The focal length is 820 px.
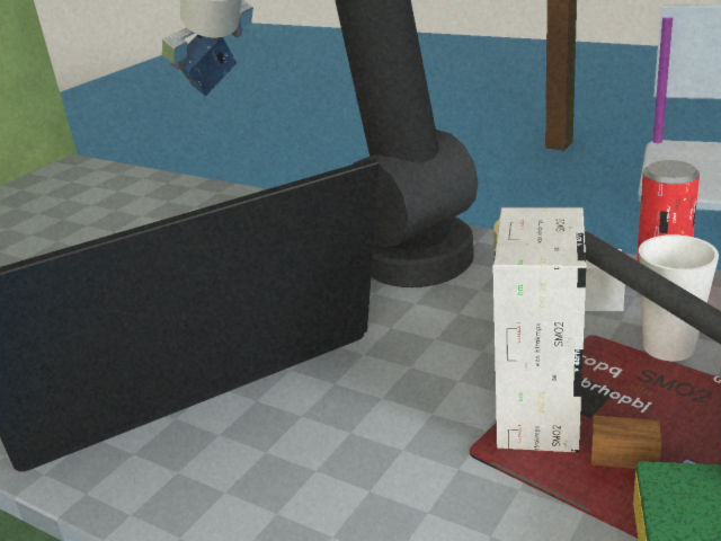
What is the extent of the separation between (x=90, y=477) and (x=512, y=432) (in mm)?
348

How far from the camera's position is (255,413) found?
0.736 m

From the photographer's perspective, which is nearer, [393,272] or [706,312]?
[706,312]

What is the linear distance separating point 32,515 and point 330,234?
0.331 m

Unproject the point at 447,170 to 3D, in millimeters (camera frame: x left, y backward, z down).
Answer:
(-94, -875, -107)

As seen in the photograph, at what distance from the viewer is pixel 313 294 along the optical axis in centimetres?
74.1

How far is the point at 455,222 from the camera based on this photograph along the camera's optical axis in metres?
0.953

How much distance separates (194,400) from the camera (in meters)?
0.751

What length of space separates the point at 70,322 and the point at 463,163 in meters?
0.452

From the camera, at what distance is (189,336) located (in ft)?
2.278

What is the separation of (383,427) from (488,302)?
22.0 centimetres

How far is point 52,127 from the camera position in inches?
53.65

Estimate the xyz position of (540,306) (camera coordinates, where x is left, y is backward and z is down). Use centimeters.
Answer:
(-13.0, -58.4, 2.6)

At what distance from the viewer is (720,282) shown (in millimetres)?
846

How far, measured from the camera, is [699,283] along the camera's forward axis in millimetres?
685
